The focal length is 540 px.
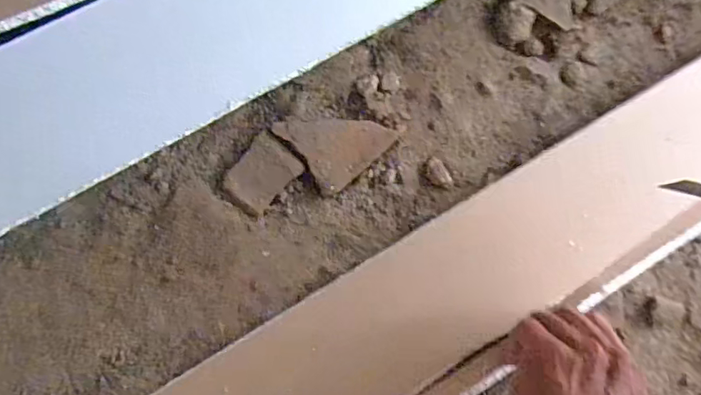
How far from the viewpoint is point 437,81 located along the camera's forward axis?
0.429m

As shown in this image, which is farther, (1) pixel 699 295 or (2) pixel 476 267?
(1) pixel 699 295

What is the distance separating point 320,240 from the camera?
41.7cm

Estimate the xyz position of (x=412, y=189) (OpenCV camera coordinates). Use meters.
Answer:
(0.049, -0.006, 0.425)

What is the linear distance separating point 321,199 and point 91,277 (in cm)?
17.1

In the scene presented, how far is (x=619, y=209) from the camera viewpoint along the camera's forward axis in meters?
0.413

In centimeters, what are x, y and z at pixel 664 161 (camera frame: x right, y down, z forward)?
(25.0, -2.9, 42.2)

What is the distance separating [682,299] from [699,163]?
0.117 m

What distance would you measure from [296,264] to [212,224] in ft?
0.227

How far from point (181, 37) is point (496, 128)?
250mm

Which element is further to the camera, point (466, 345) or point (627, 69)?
point (627, 69)

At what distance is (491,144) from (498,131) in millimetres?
13

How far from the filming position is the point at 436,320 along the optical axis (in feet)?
1.318

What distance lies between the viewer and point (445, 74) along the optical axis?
0.430m

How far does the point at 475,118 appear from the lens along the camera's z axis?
1.415 ft

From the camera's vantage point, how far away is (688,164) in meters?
0.424

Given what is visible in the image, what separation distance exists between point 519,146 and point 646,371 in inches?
8.69

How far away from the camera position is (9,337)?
0.375 metres

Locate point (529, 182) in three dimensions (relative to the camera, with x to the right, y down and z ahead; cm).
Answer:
(13.7, -1.1, 41.0)

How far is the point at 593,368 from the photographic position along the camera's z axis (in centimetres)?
31.8

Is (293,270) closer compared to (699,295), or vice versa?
(293,270)
